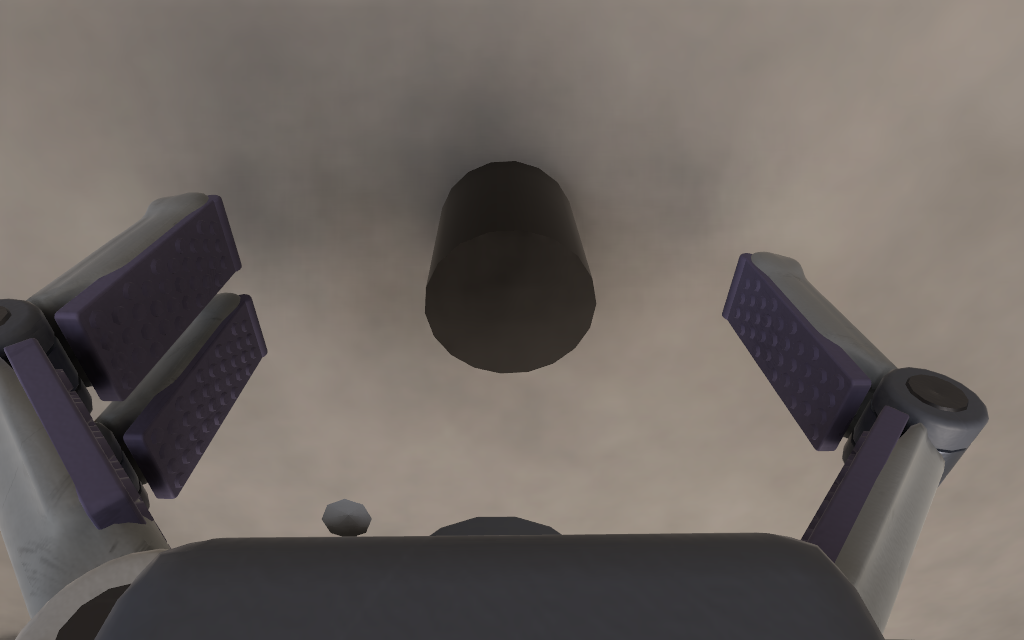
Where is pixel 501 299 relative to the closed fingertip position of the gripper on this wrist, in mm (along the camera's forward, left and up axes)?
(-11, -2, -5)

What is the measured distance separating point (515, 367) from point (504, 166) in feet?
0.182

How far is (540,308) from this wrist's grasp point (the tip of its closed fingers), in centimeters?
1.6

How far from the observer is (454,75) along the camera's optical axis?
0.135 m

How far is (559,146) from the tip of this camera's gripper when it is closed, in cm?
4.5

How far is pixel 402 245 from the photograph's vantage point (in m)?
0.163

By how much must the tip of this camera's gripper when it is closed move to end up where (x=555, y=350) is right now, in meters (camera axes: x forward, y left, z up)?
(-0.002, -0.016, -0.017)

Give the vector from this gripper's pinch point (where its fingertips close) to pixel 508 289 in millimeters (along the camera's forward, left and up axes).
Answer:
(-12, -4, -3)

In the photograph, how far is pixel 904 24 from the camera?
0.432ft

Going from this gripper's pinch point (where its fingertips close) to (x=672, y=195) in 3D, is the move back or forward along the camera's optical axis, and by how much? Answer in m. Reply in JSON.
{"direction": "forward", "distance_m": 0.023}

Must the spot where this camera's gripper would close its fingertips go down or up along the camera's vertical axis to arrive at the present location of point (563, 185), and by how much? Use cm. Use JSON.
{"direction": "up", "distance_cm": 2.9}

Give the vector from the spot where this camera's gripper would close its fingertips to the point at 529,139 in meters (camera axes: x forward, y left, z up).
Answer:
(0.013, -0.010, 0.040)

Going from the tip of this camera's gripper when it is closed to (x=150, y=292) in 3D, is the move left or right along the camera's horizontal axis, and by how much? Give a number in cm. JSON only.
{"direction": "left", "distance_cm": 5.9}

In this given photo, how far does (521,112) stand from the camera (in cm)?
14.1

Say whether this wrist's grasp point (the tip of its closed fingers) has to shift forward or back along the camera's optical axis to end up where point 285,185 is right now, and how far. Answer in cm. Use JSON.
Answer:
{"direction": "forward", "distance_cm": 1.8}

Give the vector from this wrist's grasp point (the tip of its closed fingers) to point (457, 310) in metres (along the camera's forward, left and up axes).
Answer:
(-0.009, 0.008, -0.007)

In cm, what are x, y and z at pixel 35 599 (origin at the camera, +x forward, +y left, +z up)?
(4.9, 4.5, -2.6)

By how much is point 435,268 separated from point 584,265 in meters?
0.033

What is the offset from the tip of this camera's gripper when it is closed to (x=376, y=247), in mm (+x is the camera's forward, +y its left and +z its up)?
(30, 37, 13)

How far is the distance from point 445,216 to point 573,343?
47mm
